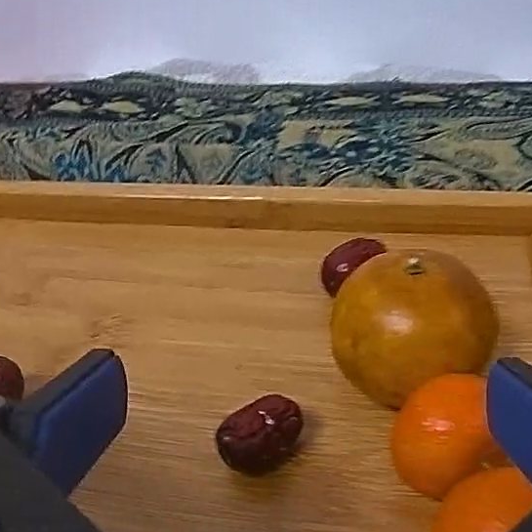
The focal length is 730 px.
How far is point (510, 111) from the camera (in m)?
0.47
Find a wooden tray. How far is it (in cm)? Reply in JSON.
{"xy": [200, 285], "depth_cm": 30.2}
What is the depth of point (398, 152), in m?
0.42
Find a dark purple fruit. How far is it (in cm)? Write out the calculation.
Pixel: (255, 439)
Opposite edges: (221, 458), (301, 413)
Size in pixels = sqrt((301 - 221)^2 + (458 - 413)^2) = 92 px
Real size: about 2.8 cm
Depth = focal length * real size / size in pixels = 730 * 2.8 / 92 = 22.2 cm
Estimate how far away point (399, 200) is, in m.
0.32
